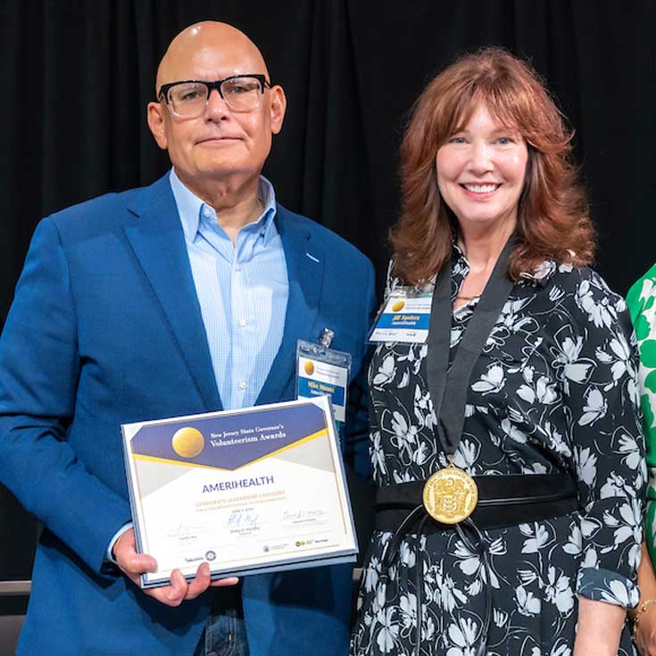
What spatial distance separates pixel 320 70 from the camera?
3338mm

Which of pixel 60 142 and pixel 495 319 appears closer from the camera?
pixel 495 319

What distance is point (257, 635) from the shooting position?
2098 millimetres

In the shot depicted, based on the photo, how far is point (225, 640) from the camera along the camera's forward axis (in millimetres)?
2109

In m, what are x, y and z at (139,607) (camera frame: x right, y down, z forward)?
(-0.37, 0.55, 2.08)

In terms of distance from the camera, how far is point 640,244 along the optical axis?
10.9 ft

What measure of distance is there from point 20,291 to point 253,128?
0.60 metres

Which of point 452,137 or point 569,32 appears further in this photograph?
point 569,32

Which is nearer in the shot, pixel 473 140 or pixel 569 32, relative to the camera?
pixel 473 140

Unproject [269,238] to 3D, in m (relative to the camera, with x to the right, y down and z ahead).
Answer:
(-0.13, -0.20, 2.38)

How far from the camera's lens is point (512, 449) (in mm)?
2000

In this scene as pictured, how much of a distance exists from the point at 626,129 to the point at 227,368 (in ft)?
5.79

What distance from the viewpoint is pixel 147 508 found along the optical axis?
75.6 inches

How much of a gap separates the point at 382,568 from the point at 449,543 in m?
0.17

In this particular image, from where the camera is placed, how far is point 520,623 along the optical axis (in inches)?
77.4

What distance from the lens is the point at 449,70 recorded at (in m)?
2.22

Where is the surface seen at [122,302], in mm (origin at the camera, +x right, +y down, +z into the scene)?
(-411, -52, 2129)

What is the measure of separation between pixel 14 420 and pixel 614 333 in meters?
1.17

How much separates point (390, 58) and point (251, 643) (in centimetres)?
195

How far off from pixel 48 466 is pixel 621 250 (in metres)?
2.01

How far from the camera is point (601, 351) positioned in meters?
1.96
